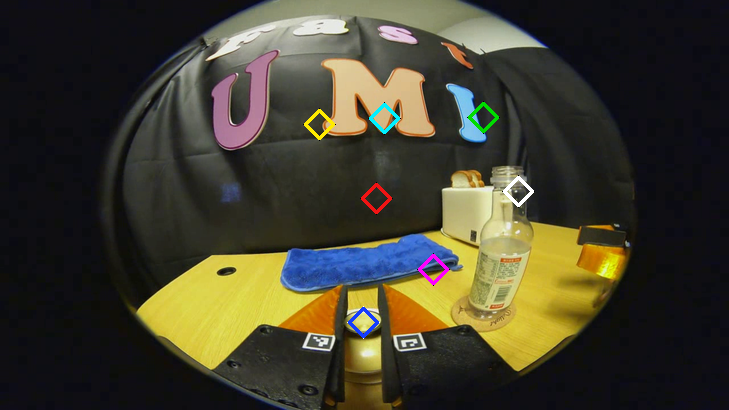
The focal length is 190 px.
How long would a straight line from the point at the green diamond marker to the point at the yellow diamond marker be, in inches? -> It's about 23.9 inches.
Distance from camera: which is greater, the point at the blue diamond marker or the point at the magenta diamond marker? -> The point at the magenta diamond marker is further.
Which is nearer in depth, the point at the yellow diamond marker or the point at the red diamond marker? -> I'd say the point at the yellow diamond marker.
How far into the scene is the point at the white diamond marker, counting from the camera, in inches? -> That's 5.1 inches.
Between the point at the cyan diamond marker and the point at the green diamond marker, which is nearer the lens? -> That's the point at the cyan diamond marker.
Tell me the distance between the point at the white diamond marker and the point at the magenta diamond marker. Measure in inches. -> Roughly 8.9 inches in a straight line.
